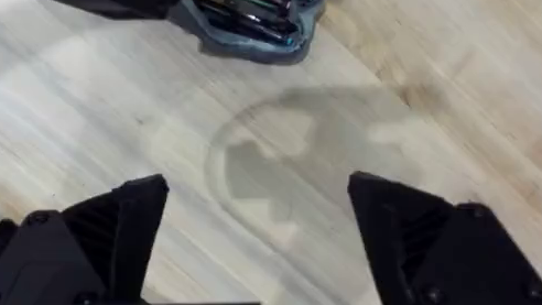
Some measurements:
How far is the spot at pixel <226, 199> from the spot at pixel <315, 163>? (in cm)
11.1
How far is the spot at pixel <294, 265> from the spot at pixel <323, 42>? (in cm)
25.9
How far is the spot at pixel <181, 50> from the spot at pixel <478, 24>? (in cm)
31.7
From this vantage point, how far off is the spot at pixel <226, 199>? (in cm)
46.7
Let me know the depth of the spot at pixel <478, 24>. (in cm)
43.4
